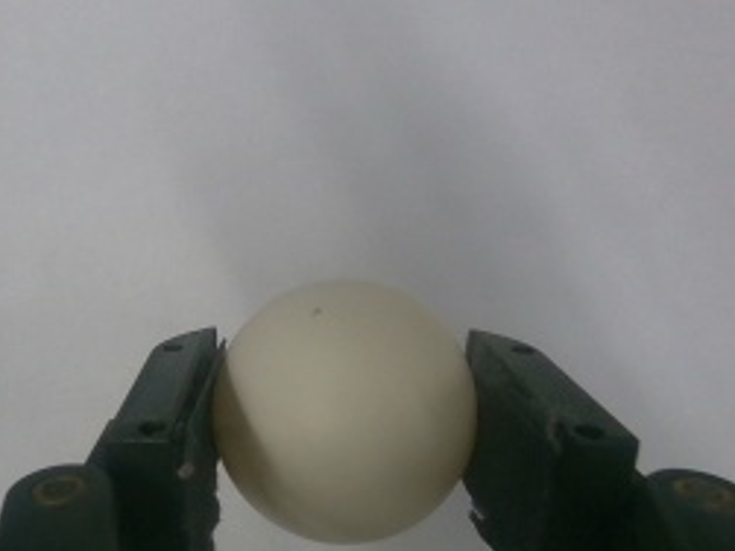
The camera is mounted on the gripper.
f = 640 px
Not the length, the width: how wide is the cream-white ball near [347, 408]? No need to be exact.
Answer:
About 3 cm
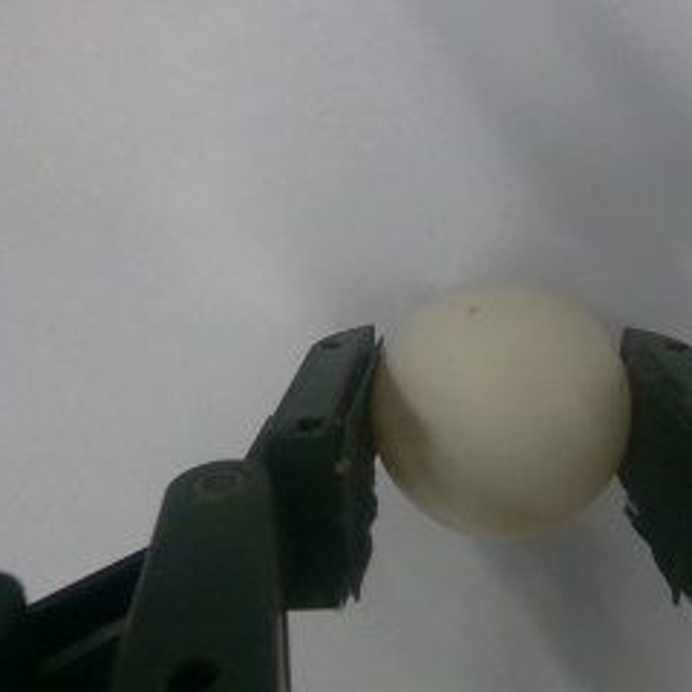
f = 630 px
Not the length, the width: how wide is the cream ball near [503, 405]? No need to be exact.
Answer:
About 3 cm
